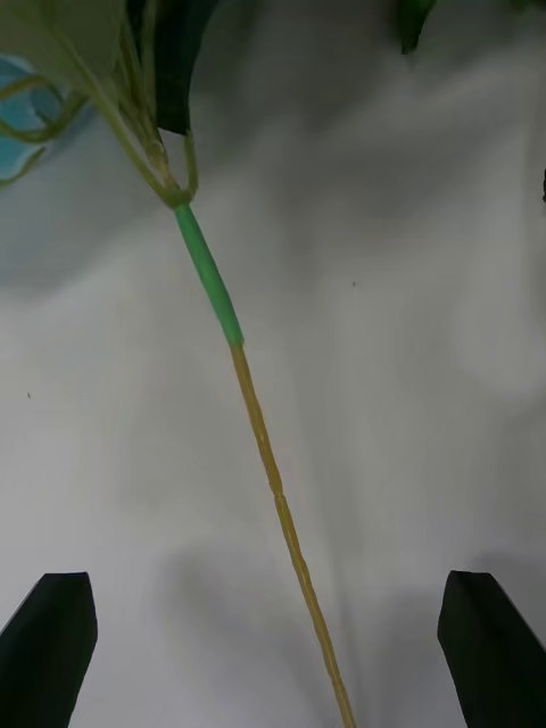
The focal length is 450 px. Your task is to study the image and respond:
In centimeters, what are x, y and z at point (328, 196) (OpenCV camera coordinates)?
(1.6, -4.6, 12.1)

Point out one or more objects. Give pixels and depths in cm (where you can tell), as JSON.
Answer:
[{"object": "thin tan stem", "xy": [279, 512], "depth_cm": 12.5}, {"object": "leaf", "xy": [170, 56]}]

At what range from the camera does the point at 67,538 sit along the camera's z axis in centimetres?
13.6

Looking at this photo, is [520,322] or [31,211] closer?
[520,322]

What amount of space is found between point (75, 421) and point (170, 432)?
30 millimetres

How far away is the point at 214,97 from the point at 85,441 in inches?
4.23

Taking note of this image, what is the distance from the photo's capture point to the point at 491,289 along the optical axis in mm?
115

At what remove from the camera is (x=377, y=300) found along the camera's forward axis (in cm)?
11.9

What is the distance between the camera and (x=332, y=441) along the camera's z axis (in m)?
0.122

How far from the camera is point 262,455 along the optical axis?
126 mm

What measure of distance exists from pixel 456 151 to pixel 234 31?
0.070m

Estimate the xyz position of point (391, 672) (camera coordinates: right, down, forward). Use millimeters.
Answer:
(33, 85, 121)

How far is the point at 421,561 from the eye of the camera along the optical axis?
4.69 inches

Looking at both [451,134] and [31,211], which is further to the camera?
[31,211]

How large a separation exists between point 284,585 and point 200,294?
86 mm

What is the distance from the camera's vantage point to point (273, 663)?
4.98 inches

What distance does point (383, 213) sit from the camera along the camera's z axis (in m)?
0.119
